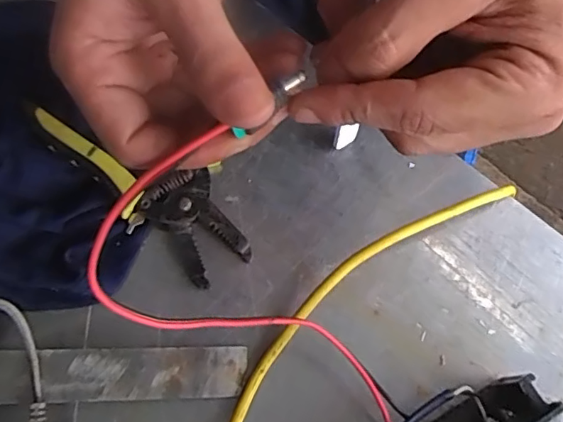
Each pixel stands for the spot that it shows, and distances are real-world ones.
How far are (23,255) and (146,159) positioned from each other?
15.6 cm

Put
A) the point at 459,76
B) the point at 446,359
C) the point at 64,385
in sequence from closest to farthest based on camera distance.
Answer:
the point at 459,76
the point at 64,385
the point at 446,359

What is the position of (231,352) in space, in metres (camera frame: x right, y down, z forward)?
(-0.029, 0.078, 0.308)

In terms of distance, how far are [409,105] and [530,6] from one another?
0.157ft

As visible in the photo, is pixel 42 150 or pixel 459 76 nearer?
pixel 459 76

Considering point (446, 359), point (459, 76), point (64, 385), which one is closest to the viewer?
point (459, 76)

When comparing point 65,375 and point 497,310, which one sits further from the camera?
point 497,310

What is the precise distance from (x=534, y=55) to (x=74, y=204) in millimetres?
260

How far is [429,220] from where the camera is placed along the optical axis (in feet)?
1.04

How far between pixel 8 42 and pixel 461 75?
0.967ft

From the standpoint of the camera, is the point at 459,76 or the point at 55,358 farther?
the point at 55,358

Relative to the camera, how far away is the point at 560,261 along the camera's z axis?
336 mm

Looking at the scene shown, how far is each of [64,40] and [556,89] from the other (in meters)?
0.16

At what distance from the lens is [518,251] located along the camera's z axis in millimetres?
337

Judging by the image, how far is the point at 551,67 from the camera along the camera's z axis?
0.17 meters

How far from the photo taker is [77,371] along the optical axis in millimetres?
289

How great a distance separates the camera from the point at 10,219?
30.3 cm

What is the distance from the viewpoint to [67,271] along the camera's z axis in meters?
0.31

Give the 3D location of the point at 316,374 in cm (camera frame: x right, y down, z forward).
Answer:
(1.9, 9.0, 30.7)

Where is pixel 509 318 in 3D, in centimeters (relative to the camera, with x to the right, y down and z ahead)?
(13.3, 6.1, 32.5)

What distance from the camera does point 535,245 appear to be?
337mm

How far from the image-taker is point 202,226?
0.32m

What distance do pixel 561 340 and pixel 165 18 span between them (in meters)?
0.29
